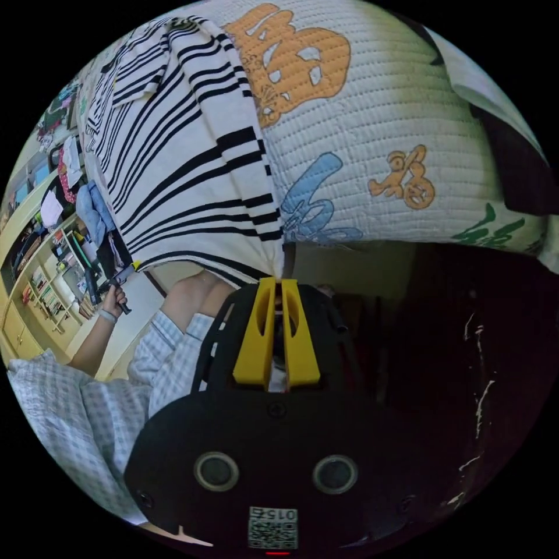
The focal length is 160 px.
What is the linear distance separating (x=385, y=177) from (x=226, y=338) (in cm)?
15.2

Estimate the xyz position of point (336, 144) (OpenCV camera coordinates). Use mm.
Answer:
(41, -102, 90)

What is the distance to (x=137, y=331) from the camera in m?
2.113

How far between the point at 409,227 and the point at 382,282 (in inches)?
25.69

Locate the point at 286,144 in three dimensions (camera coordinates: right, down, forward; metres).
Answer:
(0.004, -0.110, 0.103)

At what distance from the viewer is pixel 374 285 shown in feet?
2.285

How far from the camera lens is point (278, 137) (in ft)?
0.329

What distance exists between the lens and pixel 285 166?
117 millimetres

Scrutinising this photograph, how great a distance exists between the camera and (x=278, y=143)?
0.342ft

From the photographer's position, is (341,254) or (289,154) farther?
(341,254)

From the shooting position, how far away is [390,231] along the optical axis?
132mm

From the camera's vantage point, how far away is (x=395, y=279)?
2.048 feet

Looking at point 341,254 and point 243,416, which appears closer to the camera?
point 243,416

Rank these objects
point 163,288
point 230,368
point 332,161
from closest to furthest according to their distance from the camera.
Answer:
point 230,368, point 332,161, point 163,288

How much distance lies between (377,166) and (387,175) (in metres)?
0.010

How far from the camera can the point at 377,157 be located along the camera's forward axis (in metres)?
0.085

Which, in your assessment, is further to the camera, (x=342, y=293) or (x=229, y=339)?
(x=342, y=293)

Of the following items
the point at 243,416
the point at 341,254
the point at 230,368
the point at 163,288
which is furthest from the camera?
the point at 163,288

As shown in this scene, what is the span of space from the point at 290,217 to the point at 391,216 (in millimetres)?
95

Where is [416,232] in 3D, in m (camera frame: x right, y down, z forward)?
(0.130, -0.049, 0.121)

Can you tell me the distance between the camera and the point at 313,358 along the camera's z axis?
0.066 metres

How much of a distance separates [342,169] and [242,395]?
151 mm

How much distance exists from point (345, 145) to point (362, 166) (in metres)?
0.020
